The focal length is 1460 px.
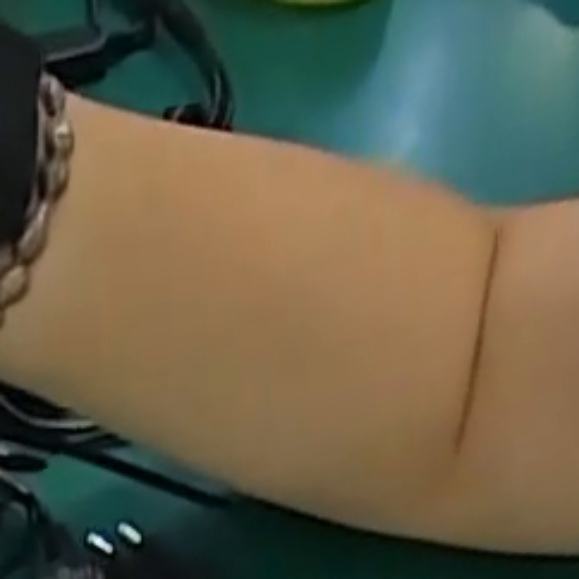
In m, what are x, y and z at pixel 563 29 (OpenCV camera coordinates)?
(0.124, -0.117, 0.685)

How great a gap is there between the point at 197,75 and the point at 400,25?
0.102m

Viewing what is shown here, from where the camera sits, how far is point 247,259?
32.8 cm

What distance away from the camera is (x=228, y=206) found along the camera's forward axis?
0.324 m

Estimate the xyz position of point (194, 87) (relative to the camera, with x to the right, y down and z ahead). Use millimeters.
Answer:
(-36, -76, 562)

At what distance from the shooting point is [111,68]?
1.773 feet

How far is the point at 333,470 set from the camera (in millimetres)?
351

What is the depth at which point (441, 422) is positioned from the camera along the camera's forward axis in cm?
35.5

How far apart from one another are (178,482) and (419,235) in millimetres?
86

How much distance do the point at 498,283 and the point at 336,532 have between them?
0.079m

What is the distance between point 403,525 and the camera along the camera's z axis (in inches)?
14.66

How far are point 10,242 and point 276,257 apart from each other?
7.8 cm

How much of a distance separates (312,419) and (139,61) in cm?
24.5

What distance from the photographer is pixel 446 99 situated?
66.0 cm

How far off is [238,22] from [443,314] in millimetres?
253

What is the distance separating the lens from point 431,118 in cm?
65.8

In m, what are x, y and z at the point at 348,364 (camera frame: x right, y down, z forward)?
(0.014, 0.018, 0.346)

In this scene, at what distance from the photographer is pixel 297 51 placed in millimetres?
594
